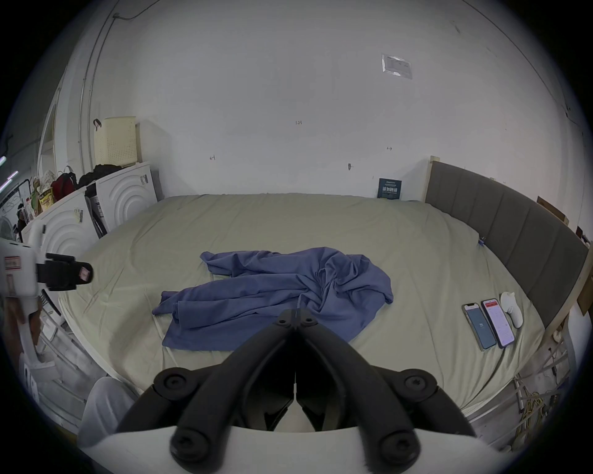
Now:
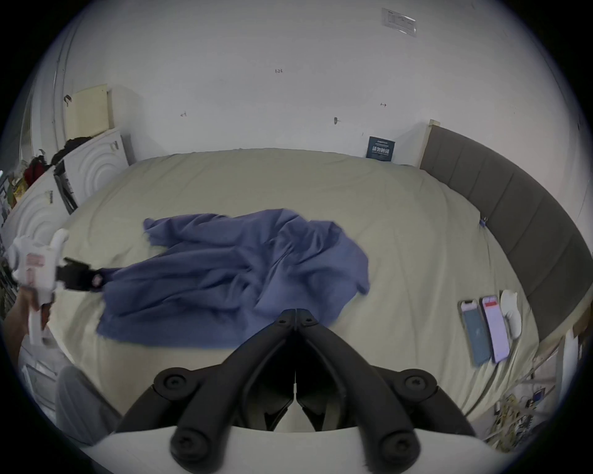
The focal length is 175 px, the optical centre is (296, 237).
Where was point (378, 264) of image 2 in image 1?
[397, 283]
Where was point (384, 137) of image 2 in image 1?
[392, 177]
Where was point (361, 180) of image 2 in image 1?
[376, 220]
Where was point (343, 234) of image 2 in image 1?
[370, 263]
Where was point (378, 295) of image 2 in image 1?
[399, 303]
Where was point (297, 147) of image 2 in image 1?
[317, 191]
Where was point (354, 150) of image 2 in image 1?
[366, 191]
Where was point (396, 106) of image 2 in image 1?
[400, 148]
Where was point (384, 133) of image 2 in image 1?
[391, 174]
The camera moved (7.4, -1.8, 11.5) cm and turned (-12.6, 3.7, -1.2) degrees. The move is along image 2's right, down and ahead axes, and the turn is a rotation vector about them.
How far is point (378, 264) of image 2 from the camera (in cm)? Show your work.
Match in image 1: (397, 283)
Lens distortion: too large to triangulate
Depth ≈ 31.2 cm
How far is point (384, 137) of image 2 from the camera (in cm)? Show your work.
Match in image 1: (392, 177)
Lens distortion: too large to triangulate
Depth ≈ 88.6 cm
